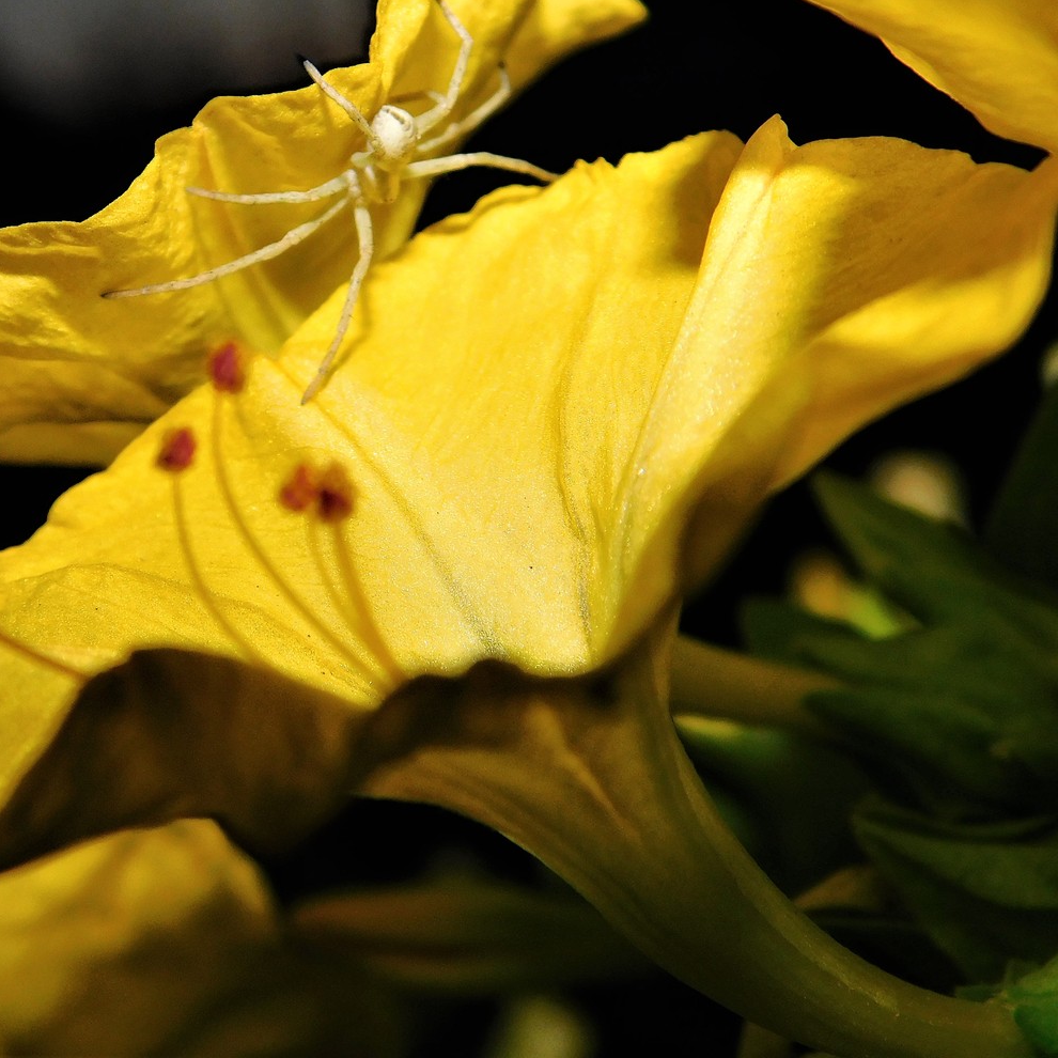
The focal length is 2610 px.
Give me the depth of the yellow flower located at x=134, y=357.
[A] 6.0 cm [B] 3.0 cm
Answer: A
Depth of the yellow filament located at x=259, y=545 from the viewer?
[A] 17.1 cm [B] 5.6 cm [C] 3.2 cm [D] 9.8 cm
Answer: B
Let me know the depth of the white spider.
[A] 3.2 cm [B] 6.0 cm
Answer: B
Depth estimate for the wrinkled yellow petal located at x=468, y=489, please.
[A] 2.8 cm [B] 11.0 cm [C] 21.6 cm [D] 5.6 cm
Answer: D
